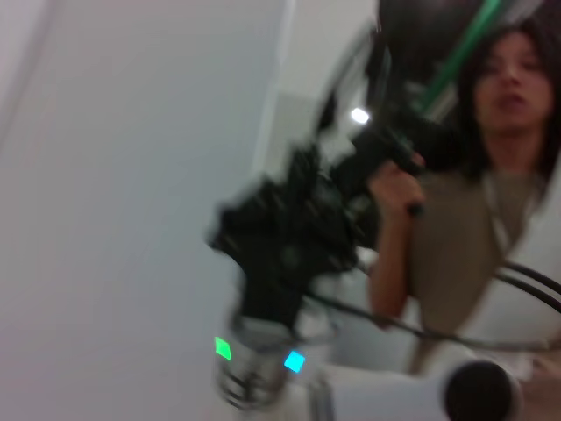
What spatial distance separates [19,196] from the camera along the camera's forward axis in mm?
720

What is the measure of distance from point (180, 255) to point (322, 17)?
1.649 meters

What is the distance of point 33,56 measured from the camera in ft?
2.604

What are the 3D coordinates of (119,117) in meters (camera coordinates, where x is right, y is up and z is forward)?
(-0.225, 0.138, 0.779)

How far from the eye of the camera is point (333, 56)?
2063 millimetres

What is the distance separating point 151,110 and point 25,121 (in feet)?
0.564

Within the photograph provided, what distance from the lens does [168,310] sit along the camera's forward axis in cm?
69.8

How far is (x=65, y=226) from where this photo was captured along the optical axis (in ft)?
2.348

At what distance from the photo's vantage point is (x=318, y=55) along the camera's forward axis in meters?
2.053

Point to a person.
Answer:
(492,201)

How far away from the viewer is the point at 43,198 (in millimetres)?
724

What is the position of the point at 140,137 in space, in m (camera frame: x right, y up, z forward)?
(-0.193, 0.109, 0.773)

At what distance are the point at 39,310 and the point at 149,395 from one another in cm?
17.4

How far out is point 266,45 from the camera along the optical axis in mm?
858

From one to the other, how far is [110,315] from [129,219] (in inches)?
5.12
